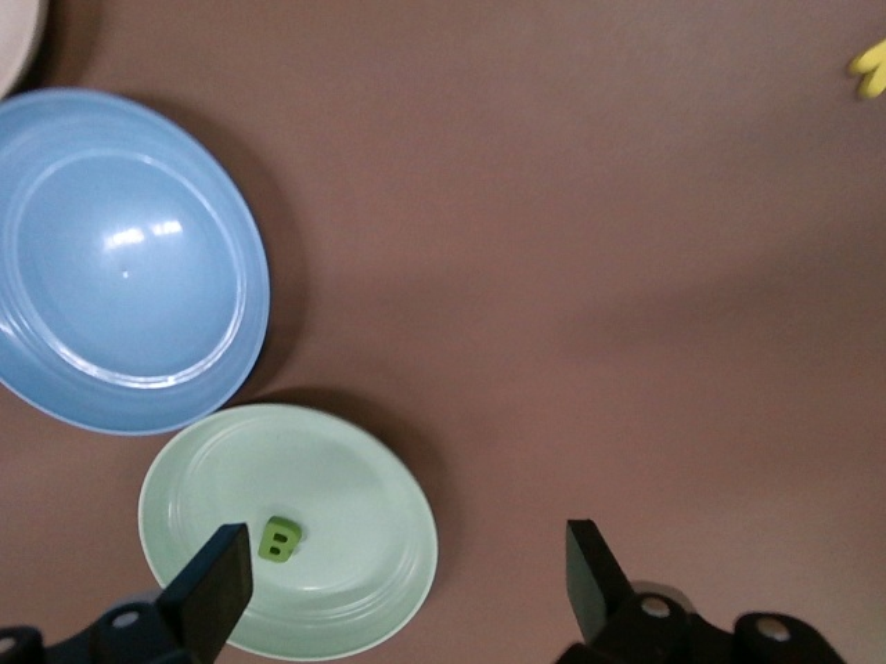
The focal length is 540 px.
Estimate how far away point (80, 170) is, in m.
0.305
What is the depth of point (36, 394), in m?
0.328
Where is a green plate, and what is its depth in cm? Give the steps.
Position in the image: (337, 515)
Opposite edges: (177, 434), (403, 625)
Size in the image = sqrt((403 - 177)^2 + (625 - 434)^2) = 296 px
Physical size ≈ 19.4 cm
Distance from the camera = focal length * physical size / size in the image = 540 * 19.4 / 296 = 35.4 cm
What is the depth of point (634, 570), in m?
0.369
